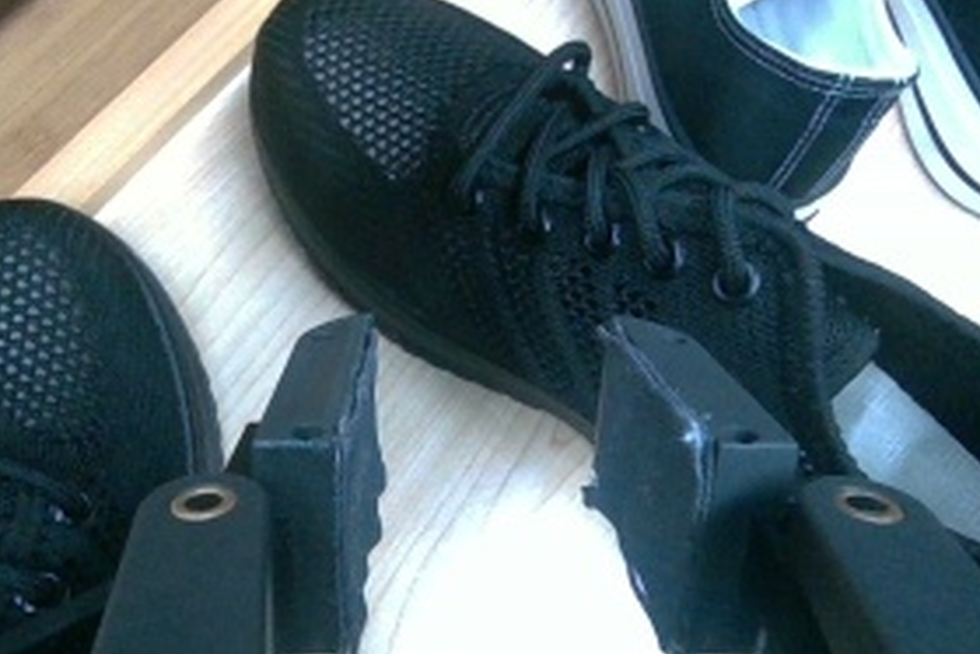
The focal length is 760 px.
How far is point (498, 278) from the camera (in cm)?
19.2
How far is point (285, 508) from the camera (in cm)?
7.9
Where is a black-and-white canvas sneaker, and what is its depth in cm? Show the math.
Pixel: (761, 57)
Edges: (624, 73), (911, 73)
Apparent size = 911 − 624 = 287 px
Real size ≈ 8.8 cm
Depth = focal length × real size ÷ apparent size = 760 × 8.8 ÷ 287 = 23.3 cm
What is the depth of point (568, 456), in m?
0.24
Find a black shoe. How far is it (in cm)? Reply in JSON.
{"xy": [29, 403], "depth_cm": 17.6}
